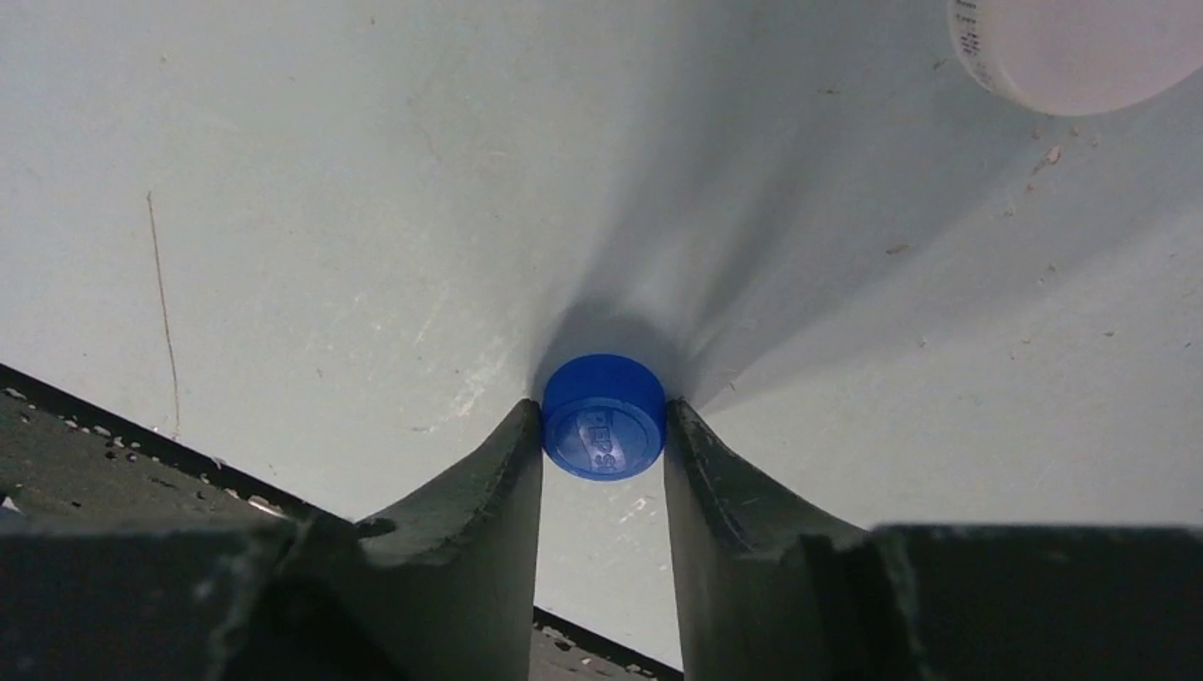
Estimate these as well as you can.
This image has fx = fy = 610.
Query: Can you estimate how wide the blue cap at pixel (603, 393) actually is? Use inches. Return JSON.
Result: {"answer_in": 1.1}
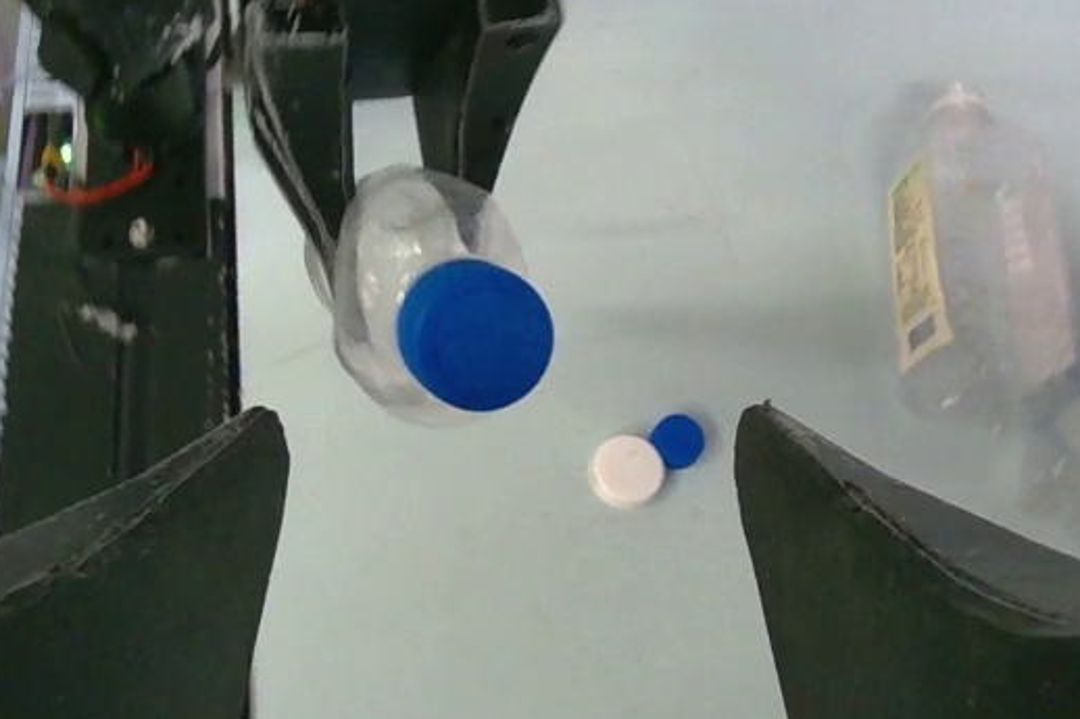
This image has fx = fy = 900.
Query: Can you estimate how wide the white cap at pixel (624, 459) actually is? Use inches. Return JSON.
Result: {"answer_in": 1.6}
